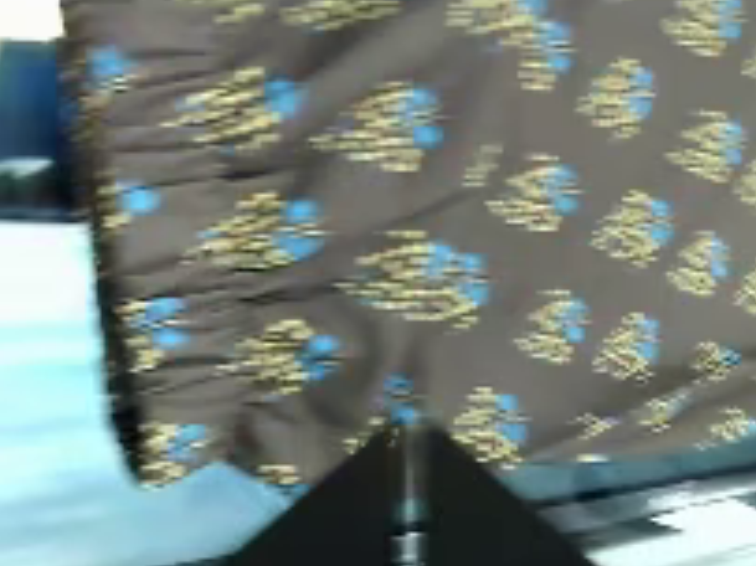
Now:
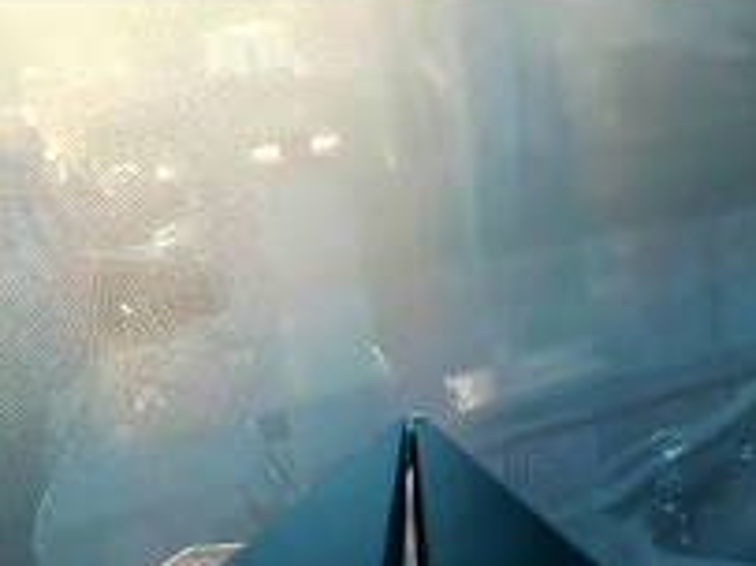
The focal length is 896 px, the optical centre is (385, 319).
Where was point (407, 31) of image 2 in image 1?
out of view
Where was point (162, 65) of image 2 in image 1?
out of view
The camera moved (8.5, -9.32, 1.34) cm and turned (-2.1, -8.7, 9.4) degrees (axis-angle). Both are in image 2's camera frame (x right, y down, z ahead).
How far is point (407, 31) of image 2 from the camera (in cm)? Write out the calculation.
Same point in image 1: out of view, so can't triangulate
Depth by eye ≈ 29.8 cm
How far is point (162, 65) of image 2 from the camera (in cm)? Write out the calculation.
Same point in image 1: out of view, so can't triangulate
Depth by eye ≈ 27.1 cm
